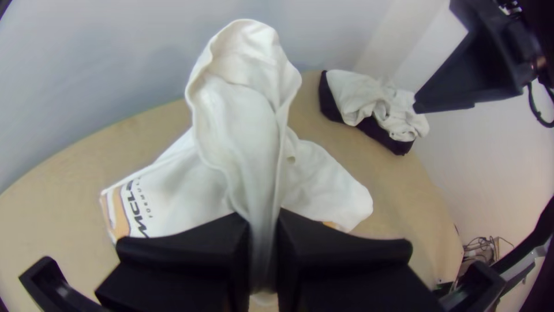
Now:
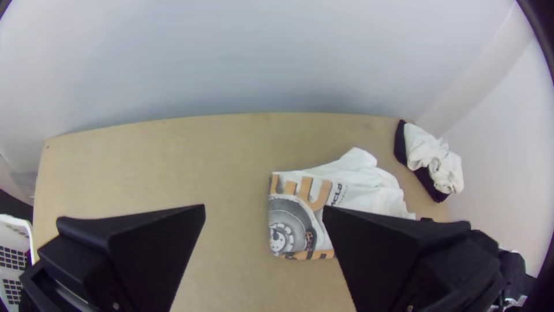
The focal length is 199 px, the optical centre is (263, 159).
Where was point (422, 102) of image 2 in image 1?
[349, 49]
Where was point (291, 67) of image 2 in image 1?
[142, 50]
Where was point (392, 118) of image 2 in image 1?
[313, 72]
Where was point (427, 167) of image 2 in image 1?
[372, 116]
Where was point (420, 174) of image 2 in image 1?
[367, 127]
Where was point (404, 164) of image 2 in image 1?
[340, 121]
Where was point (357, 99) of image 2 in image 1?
hidden
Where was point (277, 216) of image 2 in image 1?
hidden
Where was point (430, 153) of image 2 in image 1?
[370, 97]
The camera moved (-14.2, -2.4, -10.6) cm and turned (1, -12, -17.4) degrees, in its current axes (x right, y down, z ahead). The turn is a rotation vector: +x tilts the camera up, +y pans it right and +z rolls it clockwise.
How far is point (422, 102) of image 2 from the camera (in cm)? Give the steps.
Match in image 1: (349, 49)
Lens distortion: too large to triangulate
Depth ≈ 65.2 cm
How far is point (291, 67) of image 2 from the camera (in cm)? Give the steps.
Match in image 1: (142, 50)
Lens distortion: too large to triangulate
Depth ≈ 38.6 cm
